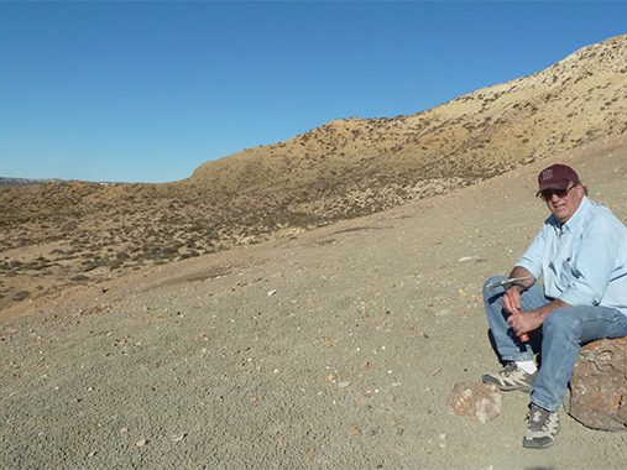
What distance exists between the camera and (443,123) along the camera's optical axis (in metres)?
65.9

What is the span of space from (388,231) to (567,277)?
11.1m

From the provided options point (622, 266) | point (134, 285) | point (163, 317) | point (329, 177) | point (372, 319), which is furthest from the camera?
point (329, 177)

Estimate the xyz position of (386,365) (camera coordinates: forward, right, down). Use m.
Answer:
(5.09, 0.75, 1.36)

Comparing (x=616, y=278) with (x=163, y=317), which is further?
(x=163, y=317)

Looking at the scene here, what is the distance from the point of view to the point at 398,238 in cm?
1336

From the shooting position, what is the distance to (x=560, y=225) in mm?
4147

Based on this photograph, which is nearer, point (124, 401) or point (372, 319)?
point (124, 401)

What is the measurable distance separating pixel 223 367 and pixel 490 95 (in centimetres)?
6939

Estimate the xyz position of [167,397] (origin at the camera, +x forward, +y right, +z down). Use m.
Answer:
(4.88, -1.51, 1.68)

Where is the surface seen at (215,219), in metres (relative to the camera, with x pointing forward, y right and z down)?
(37.21, -7.66, -1.21)

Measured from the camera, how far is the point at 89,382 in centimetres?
548

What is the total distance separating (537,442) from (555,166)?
2.06 meters

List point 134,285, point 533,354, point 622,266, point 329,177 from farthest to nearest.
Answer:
point 329,177 → point 134,285 → point 533,354 → point 622,266

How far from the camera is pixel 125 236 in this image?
31.3 metres

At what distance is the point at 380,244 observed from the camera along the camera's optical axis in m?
12.9

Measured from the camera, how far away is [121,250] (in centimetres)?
2649

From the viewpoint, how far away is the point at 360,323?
6.48 metres

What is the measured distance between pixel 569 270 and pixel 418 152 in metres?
57.1

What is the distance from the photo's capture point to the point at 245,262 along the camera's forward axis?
1434 centimetres

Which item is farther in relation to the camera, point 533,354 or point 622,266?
point 533,354

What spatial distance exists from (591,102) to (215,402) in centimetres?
5148

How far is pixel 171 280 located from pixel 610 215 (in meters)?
12.3
